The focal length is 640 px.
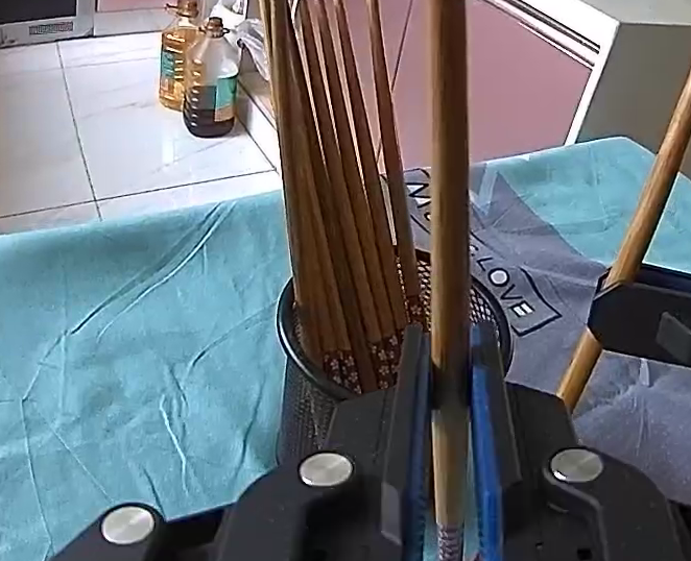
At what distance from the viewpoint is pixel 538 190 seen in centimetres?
50.5

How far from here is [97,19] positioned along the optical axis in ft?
7.203

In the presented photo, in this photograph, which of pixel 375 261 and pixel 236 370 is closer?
pixel 375 261

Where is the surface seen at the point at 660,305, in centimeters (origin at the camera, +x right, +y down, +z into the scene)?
(7.5, 0.8, 14.3)

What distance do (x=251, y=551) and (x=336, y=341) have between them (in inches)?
7.35

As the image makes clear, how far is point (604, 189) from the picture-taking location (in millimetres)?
524

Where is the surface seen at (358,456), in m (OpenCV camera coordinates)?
(0.001, 0.026, 0.091)

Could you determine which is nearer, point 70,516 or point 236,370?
point 70,516

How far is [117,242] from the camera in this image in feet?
1.208

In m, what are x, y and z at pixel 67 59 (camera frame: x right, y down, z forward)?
(-1.037, -0.749, 2.083)

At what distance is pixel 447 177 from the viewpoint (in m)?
0.109

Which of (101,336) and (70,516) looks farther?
(101,336)

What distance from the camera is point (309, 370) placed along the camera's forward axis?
220mm

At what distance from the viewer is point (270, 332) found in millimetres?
353

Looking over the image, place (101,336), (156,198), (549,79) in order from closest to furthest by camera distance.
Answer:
(101,336), (549,79), (156,198)

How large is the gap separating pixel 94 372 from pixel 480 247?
263mm

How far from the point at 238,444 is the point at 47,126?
1.781 metres

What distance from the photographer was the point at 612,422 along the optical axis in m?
0.335

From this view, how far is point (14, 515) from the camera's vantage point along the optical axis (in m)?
0.245

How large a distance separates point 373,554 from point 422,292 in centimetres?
20.3

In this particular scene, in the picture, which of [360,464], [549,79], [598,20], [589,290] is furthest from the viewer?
[549,79]

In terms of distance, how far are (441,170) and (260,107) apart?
5.832 feet

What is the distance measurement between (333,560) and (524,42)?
0.870m
